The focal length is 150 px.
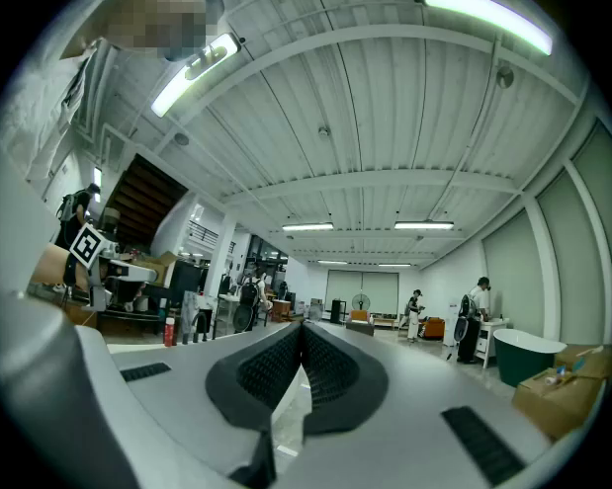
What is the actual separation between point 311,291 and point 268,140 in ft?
17.185

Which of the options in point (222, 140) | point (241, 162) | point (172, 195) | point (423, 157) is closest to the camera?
point (423, 157)

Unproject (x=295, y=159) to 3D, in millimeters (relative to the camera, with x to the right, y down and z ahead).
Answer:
(-156, -1240, 1995)

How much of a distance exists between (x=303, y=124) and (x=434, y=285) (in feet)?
20.745

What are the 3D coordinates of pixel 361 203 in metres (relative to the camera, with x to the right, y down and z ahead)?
(1.047, -0.787, 2.670)

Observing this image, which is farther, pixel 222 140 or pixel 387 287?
pixel 387 287

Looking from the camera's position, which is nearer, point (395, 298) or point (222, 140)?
point (222, 140)

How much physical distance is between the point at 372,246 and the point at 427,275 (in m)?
2.851

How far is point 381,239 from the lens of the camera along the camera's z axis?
4.181 meters

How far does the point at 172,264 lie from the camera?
208.0 cm

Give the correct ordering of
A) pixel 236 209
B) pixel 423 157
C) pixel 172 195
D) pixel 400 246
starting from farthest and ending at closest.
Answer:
pixel 400 246
pixel 236 209
pixel 172 195
pixel 423 157

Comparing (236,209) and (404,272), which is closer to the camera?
(236,209)

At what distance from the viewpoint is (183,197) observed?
2592mm

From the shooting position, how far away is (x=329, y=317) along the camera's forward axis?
19.819ft

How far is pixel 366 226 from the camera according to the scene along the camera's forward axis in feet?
11.675

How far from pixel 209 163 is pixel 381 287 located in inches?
256.33

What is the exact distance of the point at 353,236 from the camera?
3.769 metres

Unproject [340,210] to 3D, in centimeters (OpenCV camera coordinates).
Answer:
(73.9, -71.8, 309.2)

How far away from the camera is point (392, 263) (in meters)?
5.178

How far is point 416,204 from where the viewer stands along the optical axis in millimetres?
2418

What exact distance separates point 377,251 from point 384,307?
7.493ft

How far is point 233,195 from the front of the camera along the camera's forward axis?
290.3 centimetres

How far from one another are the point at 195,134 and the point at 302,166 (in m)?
1.668
